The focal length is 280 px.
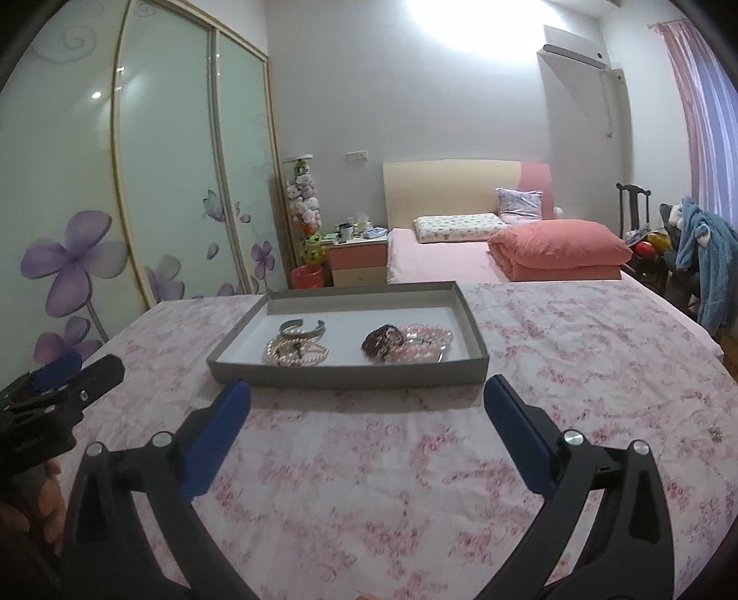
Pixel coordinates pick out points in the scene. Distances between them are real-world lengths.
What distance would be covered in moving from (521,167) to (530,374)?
2.33 m

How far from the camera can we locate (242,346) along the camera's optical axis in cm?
38.7

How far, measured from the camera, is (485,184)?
202.8 cm

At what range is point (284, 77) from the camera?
182.5 cm

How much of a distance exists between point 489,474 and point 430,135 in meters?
2.36

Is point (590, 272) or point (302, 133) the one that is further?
point (302, 133)

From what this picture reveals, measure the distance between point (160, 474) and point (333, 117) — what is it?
2491 millimetres

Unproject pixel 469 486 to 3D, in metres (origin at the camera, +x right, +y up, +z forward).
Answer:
(0.077, -0.140, 0.170)

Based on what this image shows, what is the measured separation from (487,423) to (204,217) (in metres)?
1.57

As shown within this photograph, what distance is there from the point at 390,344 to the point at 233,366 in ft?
0.62

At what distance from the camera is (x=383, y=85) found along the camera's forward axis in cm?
183.0

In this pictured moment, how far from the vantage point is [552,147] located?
1848 millimetres

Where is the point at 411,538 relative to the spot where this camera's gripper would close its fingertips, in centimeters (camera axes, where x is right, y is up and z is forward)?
(2.8, -12.4, 1.0)

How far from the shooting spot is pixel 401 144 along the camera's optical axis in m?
2.03

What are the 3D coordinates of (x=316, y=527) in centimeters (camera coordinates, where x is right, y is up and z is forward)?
(-3.7, -16.2, 15.3)

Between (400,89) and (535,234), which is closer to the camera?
(535,234)

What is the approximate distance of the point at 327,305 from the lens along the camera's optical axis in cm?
46.9

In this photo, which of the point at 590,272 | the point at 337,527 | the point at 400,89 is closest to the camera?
the point at 337,527

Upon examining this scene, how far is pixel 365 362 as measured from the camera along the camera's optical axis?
33.1 cm

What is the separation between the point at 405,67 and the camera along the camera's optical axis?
1737 mm

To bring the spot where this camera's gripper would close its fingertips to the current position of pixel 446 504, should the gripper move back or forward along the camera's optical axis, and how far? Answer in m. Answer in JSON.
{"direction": "forward", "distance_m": 0.031}

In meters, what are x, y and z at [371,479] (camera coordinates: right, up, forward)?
(0.003, -0.139, 0.190)

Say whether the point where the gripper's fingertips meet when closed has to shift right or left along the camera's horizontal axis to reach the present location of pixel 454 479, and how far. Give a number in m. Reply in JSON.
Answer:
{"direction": "right", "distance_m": 0.065}

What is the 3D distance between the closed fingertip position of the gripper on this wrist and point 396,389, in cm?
16.6

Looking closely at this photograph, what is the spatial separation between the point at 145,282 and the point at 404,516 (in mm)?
1149

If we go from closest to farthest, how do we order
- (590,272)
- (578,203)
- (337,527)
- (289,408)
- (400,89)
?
(337,527) < (289,408) < (590,272) < (400,89) < (578,203)

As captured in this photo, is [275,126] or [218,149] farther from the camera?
[275,126]
